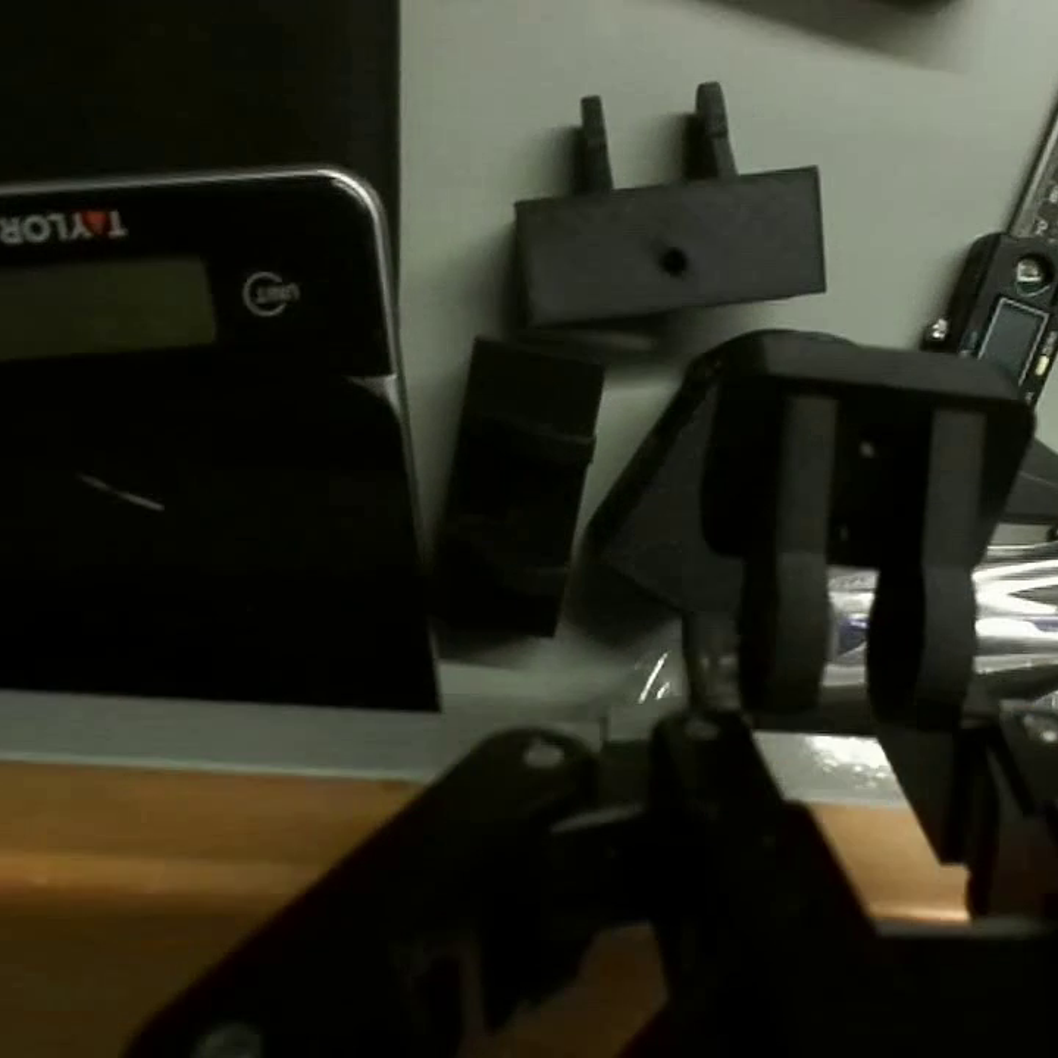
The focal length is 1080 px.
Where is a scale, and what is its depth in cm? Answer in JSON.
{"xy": [69, 272], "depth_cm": 25.4}
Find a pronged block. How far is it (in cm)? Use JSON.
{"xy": [675, 243], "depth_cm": 26.5}
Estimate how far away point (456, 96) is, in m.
0.285
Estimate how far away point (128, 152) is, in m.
0.260
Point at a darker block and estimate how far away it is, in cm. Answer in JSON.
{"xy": [522, 485], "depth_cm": 28.1}
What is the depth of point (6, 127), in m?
0.257
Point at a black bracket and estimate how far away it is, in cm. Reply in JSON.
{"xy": [869, 373], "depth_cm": 13.5}
